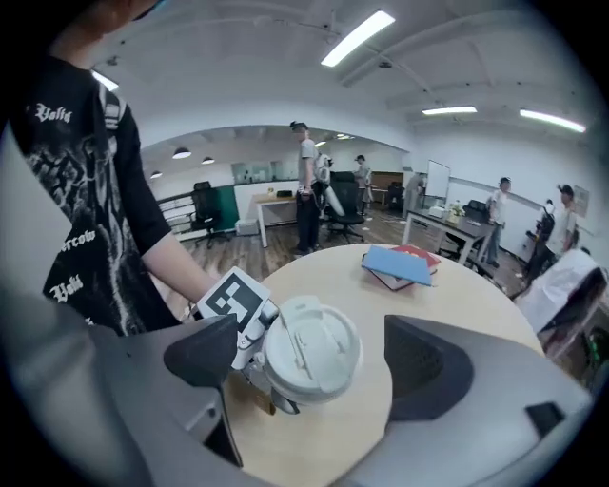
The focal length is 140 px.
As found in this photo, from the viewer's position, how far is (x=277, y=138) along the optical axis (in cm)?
323.3

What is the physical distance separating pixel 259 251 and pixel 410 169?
5.450 metres

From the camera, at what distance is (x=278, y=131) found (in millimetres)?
3161

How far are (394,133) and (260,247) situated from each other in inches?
197.73

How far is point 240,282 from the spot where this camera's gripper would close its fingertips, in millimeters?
102

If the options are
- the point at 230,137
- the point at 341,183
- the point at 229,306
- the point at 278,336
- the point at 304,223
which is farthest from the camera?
the point at 230,137

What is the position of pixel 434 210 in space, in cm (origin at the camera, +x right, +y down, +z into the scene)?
(143.3, -38.8, 128.7)

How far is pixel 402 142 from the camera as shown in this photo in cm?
355.2

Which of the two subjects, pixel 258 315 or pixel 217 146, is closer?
pixel 258 315

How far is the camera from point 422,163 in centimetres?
363.4

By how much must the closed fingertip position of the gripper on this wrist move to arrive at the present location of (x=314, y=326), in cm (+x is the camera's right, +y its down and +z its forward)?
(1.4, 2.1, 1.4)

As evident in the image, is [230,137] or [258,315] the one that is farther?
[230,137]

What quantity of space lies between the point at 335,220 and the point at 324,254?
182.5cm

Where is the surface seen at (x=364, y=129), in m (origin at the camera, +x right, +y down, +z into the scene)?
(1.560, -3.118, 3.121)

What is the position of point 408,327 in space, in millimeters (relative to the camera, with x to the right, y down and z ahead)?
(46, 38, 52)

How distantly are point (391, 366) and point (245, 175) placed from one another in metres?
4.069

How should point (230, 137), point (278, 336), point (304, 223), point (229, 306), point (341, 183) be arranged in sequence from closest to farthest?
point (278, 336) → point (229, 306) → point (304, 223) → point (341, 183) → point (230, 137)

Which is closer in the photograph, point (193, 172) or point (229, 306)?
point (229, 306)

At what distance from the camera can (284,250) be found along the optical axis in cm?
226.7

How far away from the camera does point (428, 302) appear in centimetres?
34.5

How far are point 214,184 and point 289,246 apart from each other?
2654 mm

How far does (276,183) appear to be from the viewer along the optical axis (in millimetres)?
2893

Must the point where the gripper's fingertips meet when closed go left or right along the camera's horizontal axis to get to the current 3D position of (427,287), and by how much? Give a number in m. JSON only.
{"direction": "right", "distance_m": 0.423}

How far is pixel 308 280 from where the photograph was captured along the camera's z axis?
1.554ft

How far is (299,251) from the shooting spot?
2.243 meters

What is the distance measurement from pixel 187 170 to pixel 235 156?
1260 millimetres

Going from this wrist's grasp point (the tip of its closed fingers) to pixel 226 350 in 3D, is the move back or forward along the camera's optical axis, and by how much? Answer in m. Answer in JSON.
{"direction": "back", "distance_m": 0.044}
